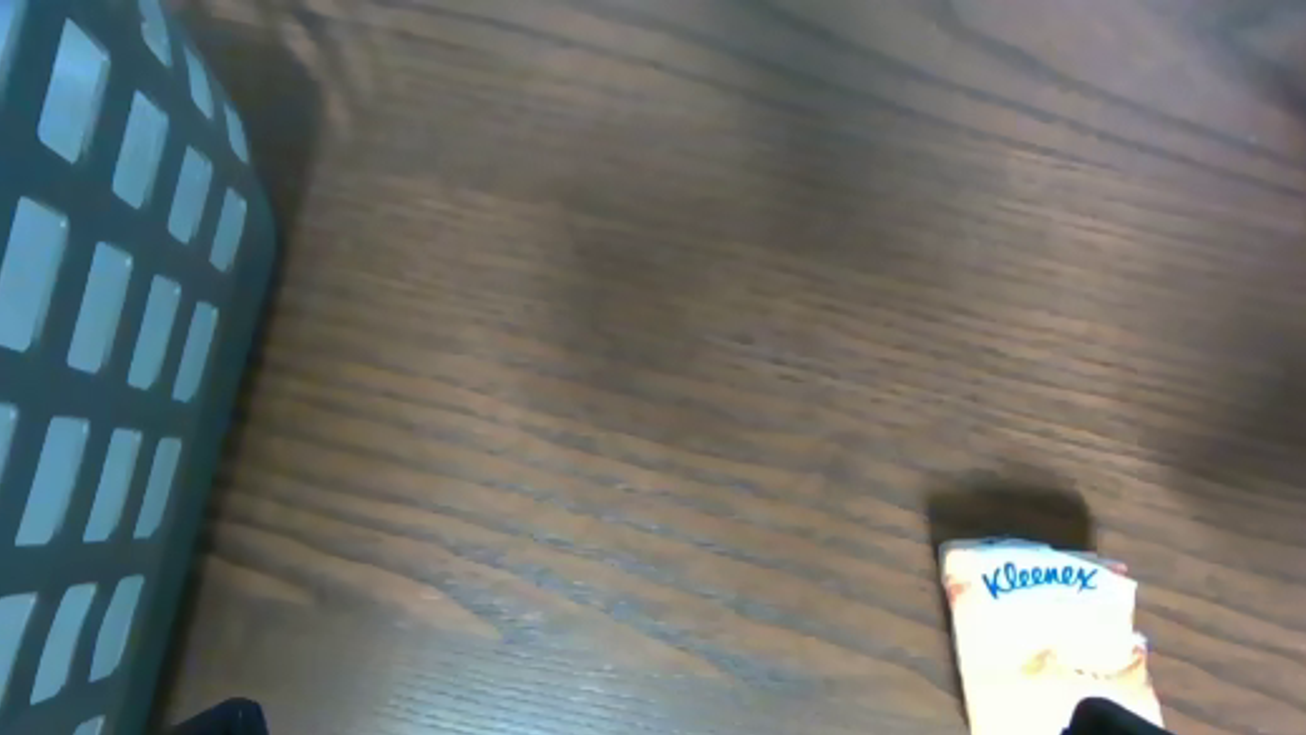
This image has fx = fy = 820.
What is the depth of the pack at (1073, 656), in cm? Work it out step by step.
Real span ≈ 5.3 cm
Edges: (958, 680), (1146, 642)
Apparent span = √((1146 − 958)² + (680 − 642)²) = 192 px
Distance = focal length × real span / apparent span = 820 × 5.3 / 192 = 22.6 cm
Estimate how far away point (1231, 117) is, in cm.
27.7
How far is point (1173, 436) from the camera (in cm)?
26.6
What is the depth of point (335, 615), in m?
0.256
